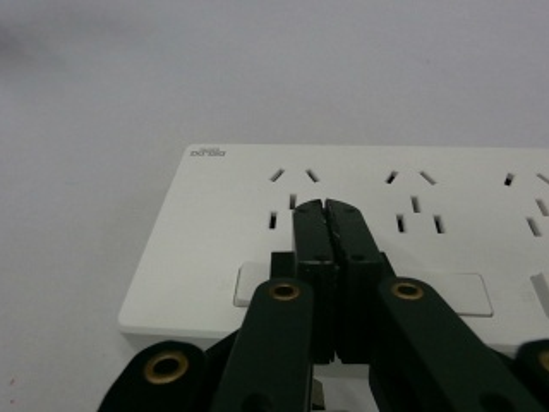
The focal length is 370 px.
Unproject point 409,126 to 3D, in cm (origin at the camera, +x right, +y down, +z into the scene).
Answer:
(7.4, -4.4, 20.1)

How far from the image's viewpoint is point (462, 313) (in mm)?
101

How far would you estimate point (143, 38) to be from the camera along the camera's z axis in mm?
305

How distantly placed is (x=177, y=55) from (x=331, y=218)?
0.234 m

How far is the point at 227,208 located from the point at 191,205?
0.046 feet

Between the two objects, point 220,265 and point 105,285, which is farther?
point 105,285

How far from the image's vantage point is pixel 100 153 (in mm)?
203

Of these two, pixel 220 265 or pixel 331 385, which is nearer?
pixel 331 385

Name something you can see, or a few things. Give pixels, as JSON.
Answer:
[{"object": "rocker switch", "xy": [249, 285]}]

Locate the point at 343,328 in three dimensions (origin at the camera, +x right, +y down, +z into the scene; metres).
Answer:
(0.015, 0.026, 0.077)

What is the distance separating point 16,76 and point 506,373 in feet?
1.082

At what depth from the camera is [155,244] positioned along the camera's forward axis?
12.7 centimetres

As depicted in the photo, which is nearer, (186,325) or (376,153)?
(186,325)

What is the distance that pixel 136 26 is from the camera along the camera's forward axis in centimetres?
32.5

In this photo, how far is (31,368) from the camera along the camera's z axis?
12.5cm

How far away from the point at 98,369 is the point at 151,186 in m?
0.086

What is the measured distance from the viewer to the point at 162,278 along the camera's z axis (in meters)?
0.118

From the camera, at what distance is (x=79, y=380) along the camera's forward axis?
0.121 m
